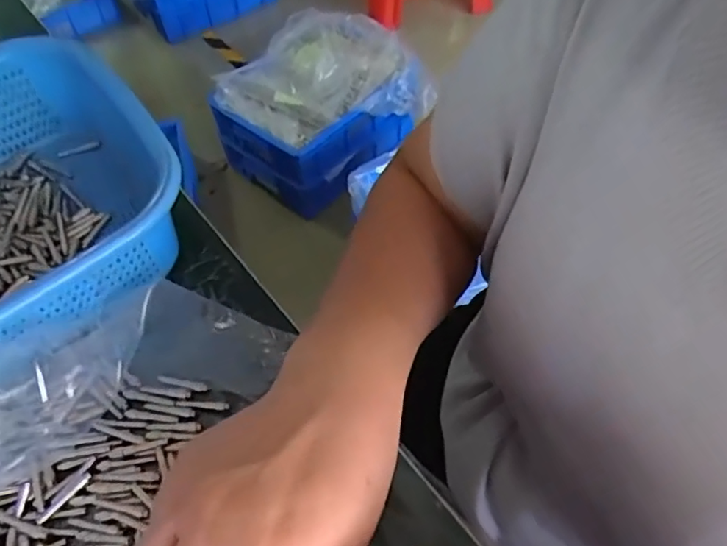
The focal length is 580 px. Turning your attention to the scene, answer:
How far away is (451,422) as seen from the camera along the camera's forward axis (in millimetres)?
447

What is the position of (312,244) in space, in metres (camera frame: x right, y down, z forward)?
(-0.120, -0.067, 1.380)

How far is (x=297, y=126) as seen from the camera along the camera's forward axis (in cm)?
127.4

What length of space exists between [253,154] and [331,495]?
1201 mm

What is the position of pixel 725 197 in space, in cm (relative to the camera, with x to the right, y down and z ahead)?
(11.6, -2.4, 18.6)

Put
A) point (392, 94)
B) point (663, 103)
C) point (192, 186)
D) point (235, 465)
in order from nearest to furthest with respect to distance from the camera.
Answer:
point (663, 103) < point (235, 465) < point (392, 94) < point (192, 186)

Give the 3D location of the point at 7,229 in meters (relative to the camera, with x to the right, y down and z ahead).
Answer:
(-0.226, -0.028, 0.370)

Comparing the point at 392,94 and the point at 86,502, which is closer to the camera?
the point at 86,502

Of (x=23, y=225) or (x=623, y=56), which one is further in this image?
(x=23, y=225)

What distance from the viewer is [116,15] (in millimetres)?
2237

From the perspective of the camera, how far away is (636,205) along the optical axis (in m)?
0.21

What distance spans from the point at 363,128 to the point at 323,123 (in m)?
0.10

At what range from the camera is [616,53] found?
0.725ft

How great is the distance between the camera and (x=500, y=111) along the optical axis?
0.923 ft

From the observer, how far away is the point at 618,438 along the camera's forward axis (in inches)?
9.89

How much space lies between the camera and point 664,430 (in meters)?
0.22

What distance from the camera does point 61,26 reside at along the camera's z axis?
86.74 inches

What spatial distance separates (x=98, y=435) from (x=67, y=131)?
0.24 m

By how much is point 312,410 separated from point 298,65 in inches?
48.75

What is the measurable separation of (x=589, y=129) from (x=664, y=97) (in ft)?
0.10

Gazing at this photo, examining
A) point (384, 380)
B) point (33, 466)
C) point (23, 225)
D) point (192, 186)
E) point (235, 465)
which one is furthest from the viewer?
point (192, 186)

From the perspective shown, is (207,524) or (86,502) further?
(86,502)

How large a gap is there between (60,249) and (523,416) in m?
0.31
